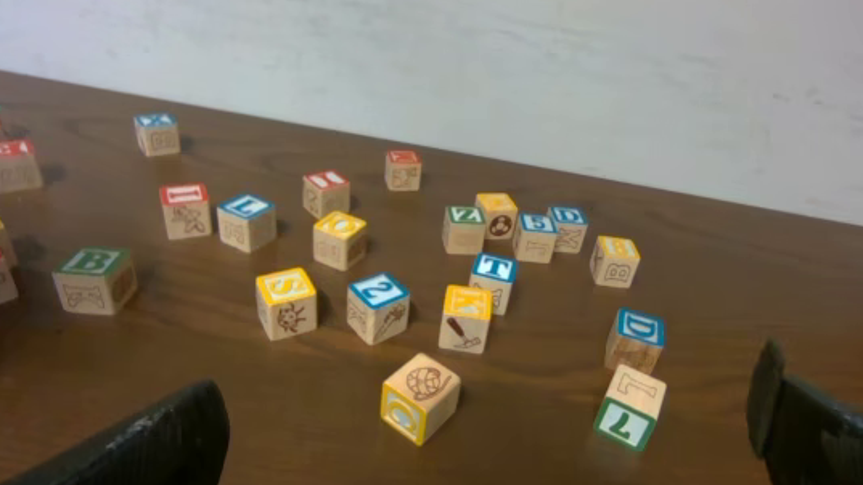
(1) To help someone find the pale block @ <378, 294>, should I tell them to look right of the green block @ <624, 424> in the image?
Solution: No.
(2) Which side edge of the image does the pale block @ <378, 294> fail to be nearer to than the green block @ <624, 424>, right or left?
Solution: Right.
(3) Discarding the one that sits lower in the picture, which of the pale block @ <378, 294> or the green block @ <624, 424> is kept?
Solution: The pale block.
